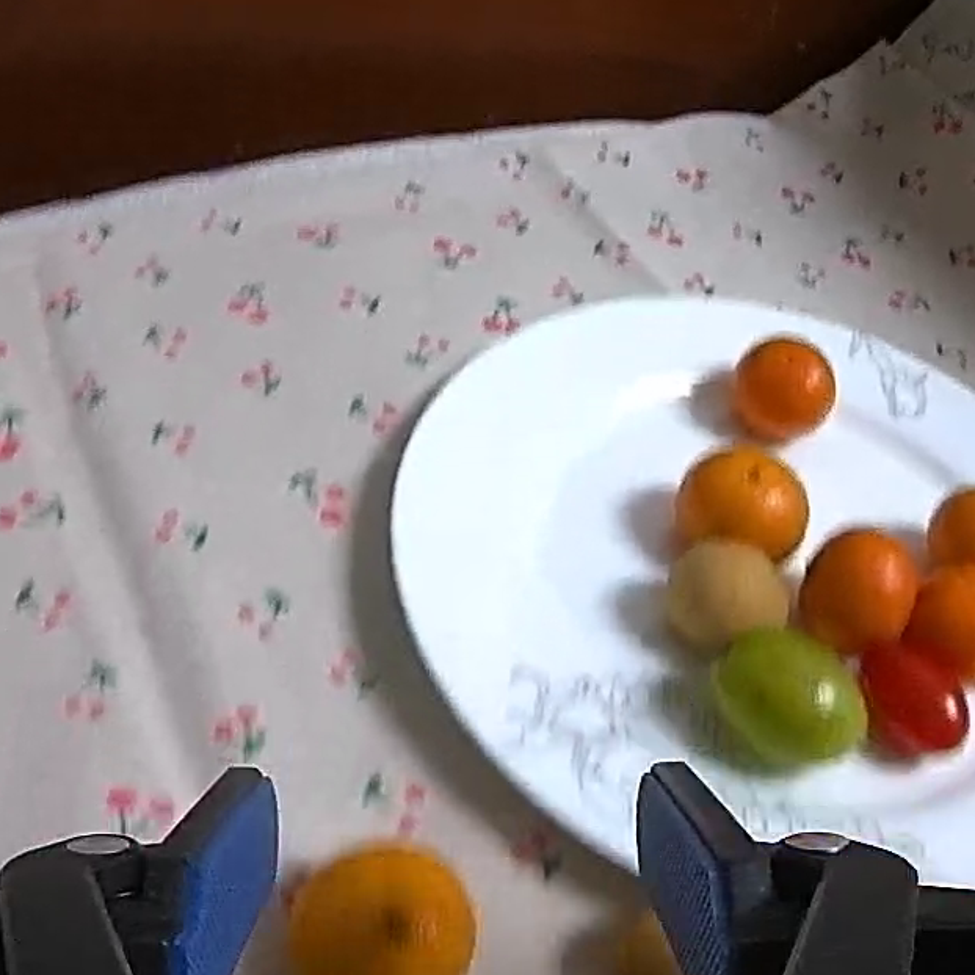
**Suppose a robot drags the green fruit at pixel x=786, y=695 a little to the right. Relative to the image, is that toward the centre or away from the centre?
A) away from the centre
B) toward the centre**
A)

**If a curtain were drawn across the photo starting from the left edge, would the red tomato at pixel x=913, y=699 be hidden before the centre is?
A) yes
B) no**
B)

